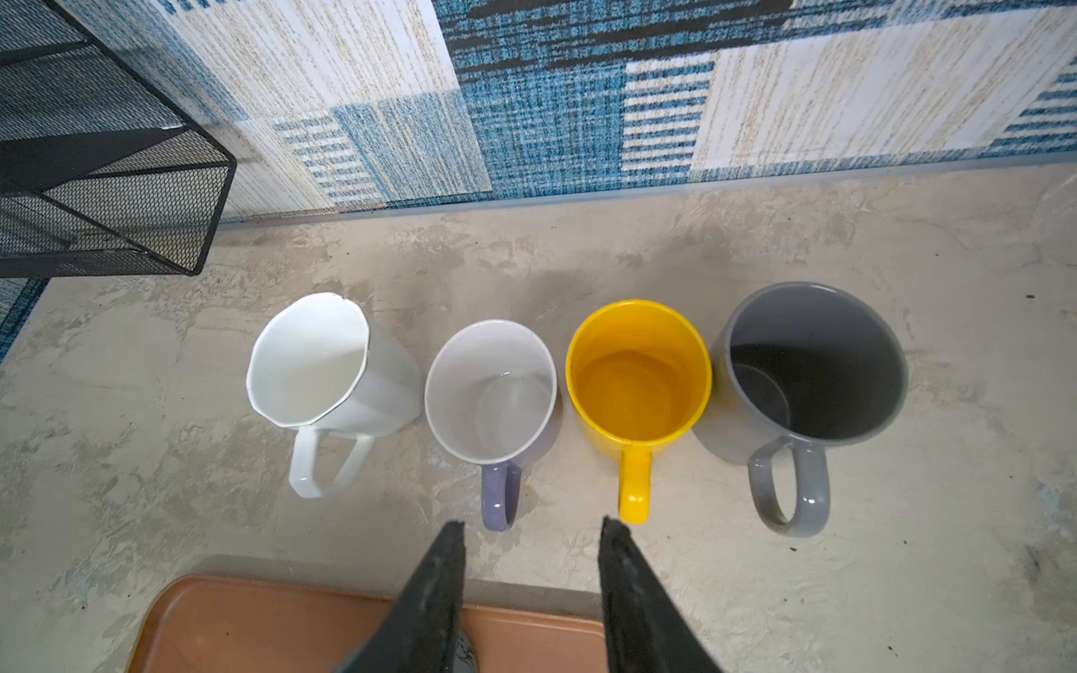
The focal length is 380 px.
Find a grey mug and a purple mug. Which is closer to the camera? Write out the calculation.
Grey mug: at (805, 354), depth: about 23.9 cm
Purple mug: at (491, 382), depth: about 32.5 cm
Depths: 23.9 < 32.5
Closer to the camera: grey mug
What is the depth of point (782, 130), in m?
0.345
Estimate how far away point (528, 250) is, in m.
0.377
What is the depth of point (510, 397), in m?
0.320
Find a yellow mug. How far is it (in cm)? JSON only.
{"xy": [637, 365], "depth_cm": 30.1}
